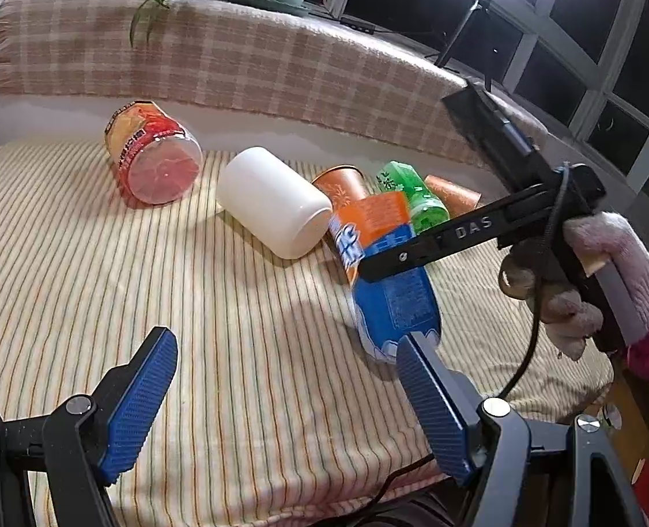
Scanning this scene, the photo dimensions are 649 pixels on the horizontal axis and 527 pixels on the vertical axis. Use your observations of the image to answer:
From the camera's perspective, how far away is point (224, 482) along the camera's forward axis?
17.9 cm

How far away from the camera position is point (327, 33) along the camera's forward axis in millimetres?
373

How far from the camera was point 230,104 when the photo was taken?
404mm

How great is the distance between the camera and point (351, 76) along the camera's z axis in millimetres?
418

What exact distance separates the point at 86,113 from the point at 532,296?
1.671 ft

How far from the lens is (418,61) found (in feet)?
1.46

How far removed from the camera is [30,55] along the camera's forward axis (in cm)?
25.9

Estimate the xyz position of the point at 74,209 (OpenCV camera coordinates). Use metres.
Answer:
(-0.247, -0.051, 0.286)

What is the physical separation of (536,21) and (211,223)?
5.570ft

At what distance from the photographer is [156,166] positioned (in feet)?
0.99

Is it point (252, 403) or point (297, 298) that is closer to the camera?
point (252, 403)

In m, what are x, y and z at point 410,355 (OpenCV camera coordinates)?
(0.028, 0.029, 0.110)

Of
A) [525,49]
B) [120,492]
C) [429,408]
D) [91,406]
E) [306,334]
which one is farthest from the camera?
[525,49]

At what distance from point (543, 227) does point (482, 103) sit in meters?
0.09

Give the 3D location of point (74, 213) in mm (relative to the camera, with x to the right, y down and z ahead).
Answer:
(-243, -47, 282)

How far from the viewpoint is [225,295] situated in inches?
11.21

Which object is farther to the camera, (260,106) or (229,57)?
(260,106)

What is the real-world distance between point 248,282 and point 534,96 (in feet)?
5.98

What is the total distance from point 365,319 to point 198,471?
0.524ft

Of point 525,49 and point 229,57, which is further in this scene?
point 525,49

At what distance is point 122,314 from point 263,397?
0.12 meters

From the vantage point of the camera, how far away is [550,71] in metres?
1.34

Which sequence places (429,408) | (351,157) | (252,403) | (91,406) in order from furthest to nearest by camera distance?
(351,157) > (252,403) > (429,408) > (91,406)
